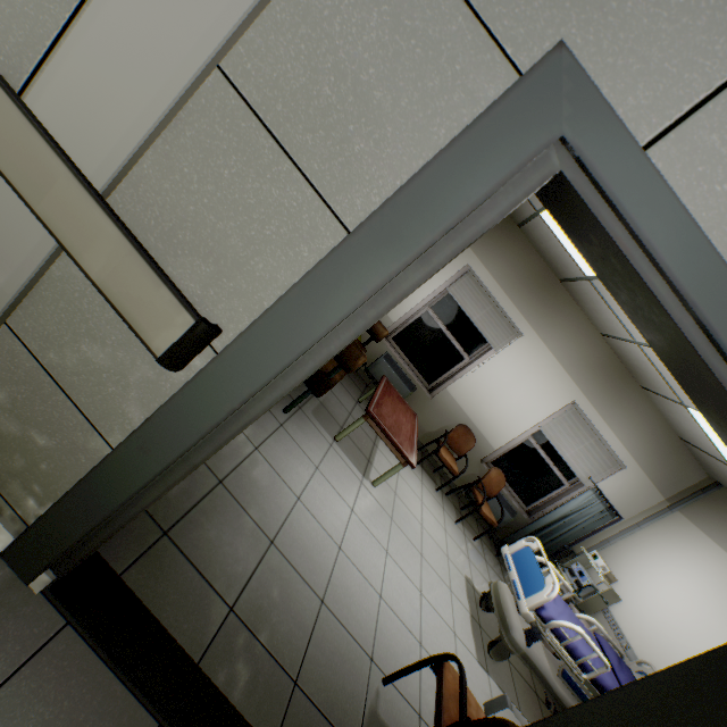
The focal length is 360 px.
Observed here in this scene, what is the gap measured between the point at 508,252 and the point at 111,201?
541cm

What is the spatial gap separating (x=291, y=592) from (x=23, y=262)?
207 cm

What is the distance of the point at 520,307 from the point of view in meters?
5.54

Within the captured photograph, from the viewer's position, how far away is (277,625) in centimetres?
196

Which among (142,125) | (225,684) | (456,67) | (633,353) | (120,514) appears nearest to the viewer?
(456,67)

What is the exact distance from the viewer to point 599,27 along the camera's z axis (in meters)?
0.74

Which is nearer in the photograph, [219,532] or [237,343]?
[237,343]

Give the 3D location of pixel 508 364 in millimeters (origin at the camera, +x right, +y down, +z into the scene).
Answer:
(2283, 9, 5730)

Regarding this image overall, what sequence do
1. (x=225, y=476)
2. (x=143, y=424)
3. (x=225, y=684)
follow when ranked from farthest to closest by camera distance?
(x=225, y=476) → (x=225, y=684) → (x=143, y=424)

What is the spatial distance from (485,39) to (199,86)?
67 cm

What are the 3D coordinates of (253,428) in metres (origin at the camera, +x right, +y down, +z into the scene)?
(-0.87, 0.52, 2.88)

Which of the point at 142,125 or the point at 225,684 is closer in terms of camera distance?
the point at 142,125

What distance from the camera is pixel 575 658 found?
11.0 feet

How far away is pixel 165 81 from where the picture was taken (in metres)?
0.87

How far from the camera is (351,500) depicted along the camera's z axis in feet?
11.1

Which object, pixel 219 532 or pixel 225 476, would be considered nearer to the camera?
pixel 219 532

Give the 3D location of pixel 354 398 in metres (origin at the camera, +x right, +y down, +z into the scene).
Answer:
(-0.12, 0.50, 5.25)

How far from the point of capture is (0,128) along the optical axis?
0.93 metres

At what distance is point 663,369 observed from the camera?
4.31 m

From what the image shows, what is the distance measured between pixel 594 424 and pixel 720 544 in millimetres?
1973

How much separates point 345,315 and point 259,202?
1.18ft

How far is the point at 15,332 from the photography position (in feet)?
3.64

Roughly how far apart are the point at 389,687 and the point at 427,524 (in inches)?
88.4
